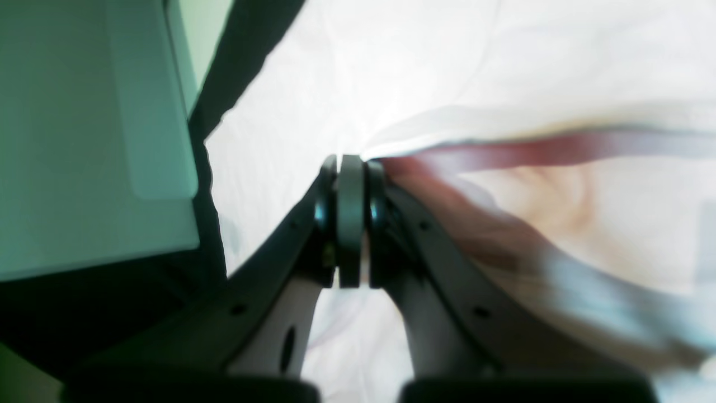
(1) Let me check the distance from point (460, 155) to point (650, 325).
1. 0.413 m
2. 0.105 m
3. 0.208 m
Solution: 2
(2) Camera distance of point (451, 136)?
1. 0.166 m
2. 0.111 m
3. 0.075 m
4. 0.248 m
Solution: 1
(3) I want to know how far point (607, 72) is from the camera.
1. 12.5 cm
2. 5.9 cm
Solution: 1
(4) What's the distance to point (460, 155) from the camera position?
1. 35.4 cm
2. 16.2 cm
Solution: 2
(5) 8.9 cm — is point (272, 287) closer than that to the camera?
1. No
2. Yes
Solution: 2
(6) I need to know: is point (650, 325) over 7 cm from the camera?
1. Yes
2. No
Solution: 1
